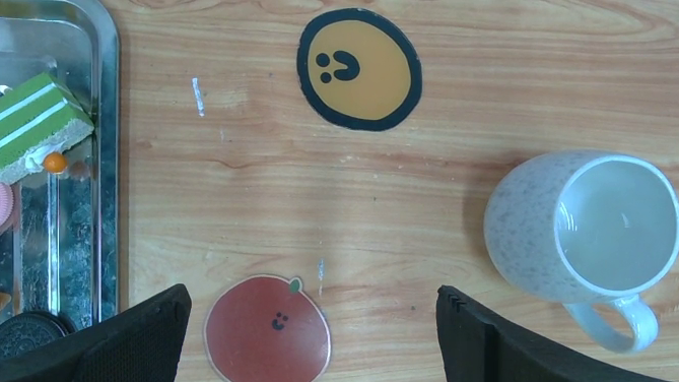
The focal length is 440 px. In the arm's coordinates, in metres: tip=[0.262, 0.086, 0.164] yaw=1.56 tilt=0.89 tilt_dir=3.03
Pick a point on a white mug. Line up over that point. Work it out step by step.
White mug: pixel (585, 229)
Going straight down, the gripper lands at: (296, 272)
Offset right in the image: about 0.199 m
Offset up in the image: about 0.029 m
Image right, in the arm's axes = (cos(yaw), sin(yaw)) = (cos(1.56), sin(1.56)) = (0.011, 1.000)
Image up, in the arm's axes = (-sin(yaw), cos(yaw)) = (-1.000, 0.011)
Move = offset right * image right + offset up * image up = 0.199 * (0.011, 1.000) + 0.029 * (-1.000, 0.011) = (-0.027, 0.199) m
Goal = tip + move = (0.262, 0.086) + (-0.027, 0.199) = (0.235, 0.285) m
Distance to move = sqrt((-0.027)^2 + 0.199^2) = 0.201 m
Already lined up (within 0.02 m)? 0.201 >= 0.02, so no
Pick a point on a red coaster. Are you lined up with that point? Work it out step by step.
Red coaster: pixel (268, 335)
Going straight down, the gripper lands at: (296, 272)
Offset right in the image: about -0.020 m
Offset up in the image: about -0.043 m
Image right, in the arm's axes = (cos(yaw), sin(yaw)) = (cos(1.56), sin(1.56)) = (0.011, 1.000)
Image up, in the arm's axes = (-sin(yaw), cos(yaw)) = (-1.000, 0.011)
Move = offset right * image right + offset up * image up = -0.020 * (0.011, 1.000) + (-0.043) * (-1.000, 0.011) = (0.043, -0.020) m
Goal = tip + move = (0.262, 0.086) + (0.043, -0.020) = (0.305, 0.066) m
Distance to move = sqrt(0.043^2 + (-0.020)^2) = 0.047 m
Lined up (within 0.02 m)? 0.047 >= 0.02, so no
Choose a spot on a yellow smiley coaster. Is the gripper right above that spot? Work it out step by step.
Yellow smiley coaster: pixel (358, 69)
Going straight down, the gripper lands at: (296, 272)
Offset right in the image: about 0.042 m
Offset up in the image: about 0.140 m
Image right, in the arm's axes = (cos(yaw), sin(yaw)) = (cos(1.56), sin(1.56)) = (0.011, 1.000)
Image up, in the arm's axes = (-sin(yaw), cos(yaw)) = (-1.000, 0.011)
Move = offset right * image right + offset up * image up = 0.042 * (0.011, 1.000) + 0.140 * (-1.000, 0.011) = (-0.140, 0.044) m
Goal = tip + move = (0.262, 0.086) + (-0.140, 0.044) = (0.122, 0.130) m
Distance to move = sqrt((-0.140)^2 + 0.044^2) = 0.147 m
Lined up (within 0.02 m)? 0.147 >= 0.02, so no
